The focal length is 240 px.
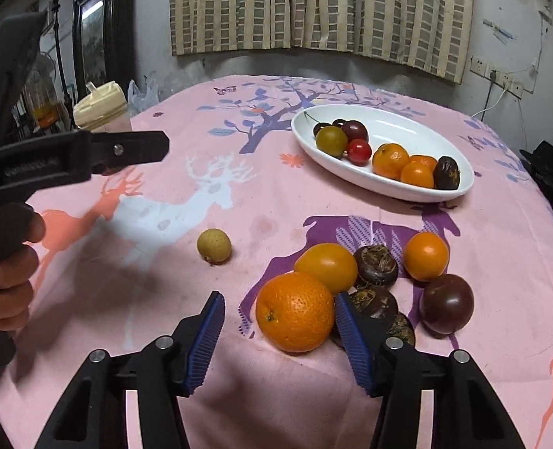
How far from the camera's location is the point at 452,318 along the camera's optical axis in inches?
4.46

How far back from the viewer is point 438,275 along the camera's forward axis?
0.478 ft

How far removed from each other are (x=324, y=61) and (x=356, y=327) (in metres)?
1.19

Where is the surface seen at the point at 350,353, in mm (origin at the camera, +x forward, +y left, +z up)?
(86, -30, -53)

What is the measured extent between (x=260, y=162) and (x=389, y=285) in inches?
7.72

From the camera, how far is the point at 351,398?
0.348 ft

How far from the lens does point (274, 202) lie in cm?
22.6

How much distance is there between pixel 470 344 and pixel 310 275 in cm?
13.9

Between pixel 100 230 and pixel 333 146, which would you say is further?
pixel 333 146

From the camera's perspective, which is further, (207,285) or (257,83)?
(257,83)

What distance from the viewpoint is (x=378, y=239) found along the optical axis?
19.5cm

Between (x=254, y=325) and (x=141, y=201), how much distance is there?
0.18 metres

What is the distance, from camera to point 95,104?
0.707 ft

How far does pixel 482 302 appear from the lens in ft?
0.46

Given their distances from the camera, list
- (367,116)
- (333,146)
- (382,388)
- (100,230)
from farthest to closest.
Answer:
(367,116), (333,146), (100,230), (382,388)

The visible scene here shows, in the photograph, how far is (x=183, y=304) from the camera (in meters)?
0.15

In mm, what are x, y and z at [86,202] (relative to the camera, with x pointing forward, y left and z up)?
(240, 246, 32)

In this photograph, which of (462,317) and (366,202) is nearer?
(462,317)

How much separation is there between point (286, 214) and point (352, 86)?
552 mm

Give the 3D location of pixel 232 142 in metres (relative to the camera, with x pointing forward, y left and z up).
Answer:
(0.322, 0.061, 0.116)

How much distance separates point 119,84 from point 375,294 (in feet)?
5.62

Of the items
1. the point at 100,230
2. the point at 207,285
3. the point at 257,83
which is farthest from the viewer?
the point at 257,83

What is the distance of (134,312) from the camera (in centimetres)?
14.4
